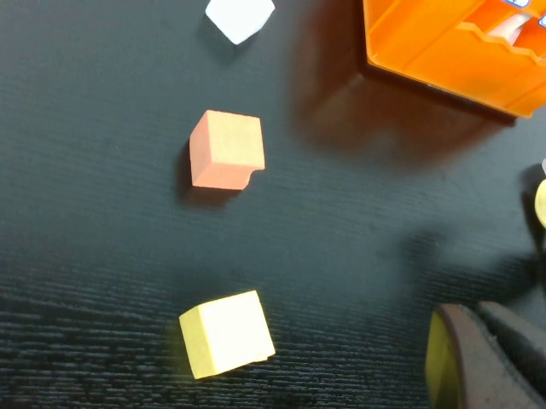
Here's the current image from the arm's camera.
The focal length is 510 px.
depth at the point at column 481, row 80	48 cm
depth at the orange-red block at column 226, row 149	32 cm
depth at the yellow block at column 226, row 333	28 cm
